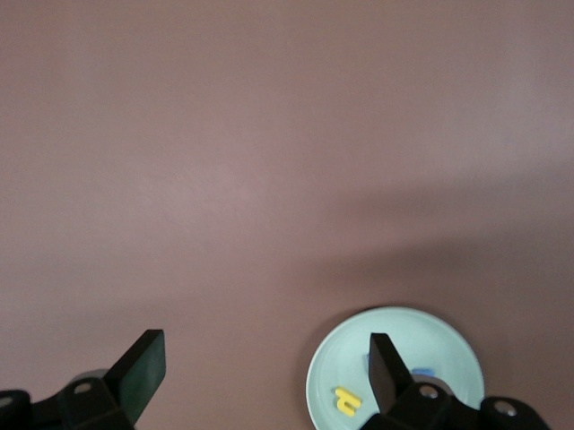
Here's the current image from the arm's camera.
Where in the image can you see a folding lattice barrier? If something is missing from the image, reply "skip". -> skip
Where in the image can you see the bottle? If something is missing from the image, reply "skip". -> skip
